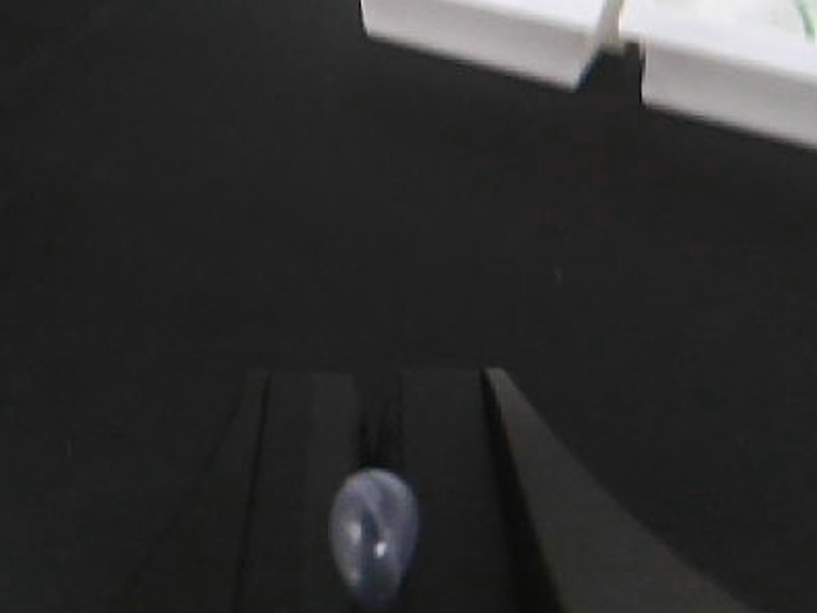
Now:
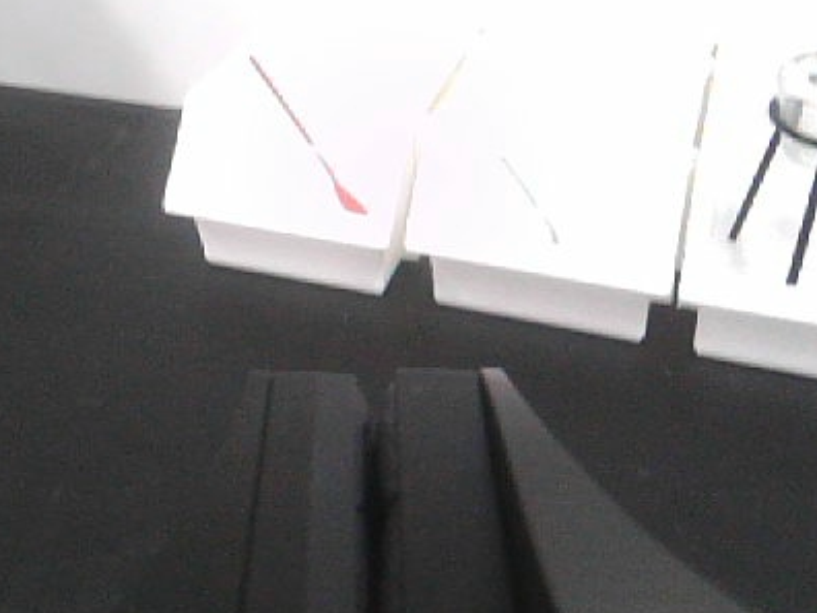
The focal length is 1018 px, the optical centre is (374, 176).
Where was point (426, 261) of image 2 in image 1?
[634, 52]
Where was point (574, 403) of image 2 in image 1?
[814, 241]
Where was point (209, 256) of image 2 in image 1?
[369, 28]
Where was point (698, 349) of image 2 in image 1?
out of view
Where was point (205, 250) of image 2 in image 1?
[365, 21]
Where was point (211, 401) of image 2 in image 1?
[362, 188]
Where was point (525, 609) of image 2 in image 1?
on the gripper
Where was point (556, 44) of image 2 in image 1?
out of view
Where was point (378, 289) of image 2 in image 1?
[571, 84]
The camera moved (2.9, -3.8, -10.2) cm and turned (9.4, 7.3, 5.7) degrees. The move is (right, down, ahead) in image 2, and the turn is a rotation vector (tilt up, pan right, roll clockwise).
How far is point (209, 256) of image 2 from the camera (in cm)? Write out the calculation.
In image 1: (369, 28)
Lens distortion: small
With the camera's turn undone = (369, 28) rotated by (-9.4, -7.3, -5.7) degrees = (233, 203)
Parallax in y = 203 − 256 = -53 px
Pixels from centre = 203 − 176 = 27 px
Depth = (focal length × move down − pixels from centre × move ahead) / parallax = (1018 × (-3.8) − 27 × (-10.2)) / (-53) = (-3868.4 − (-275.4)) / (-53) = -3593 / (-53) = 67.8 cm
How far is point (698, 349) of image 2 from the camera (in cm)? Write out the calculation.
In image 1: out of view, so can't triangulate
Depth ≈ 58.6 cm
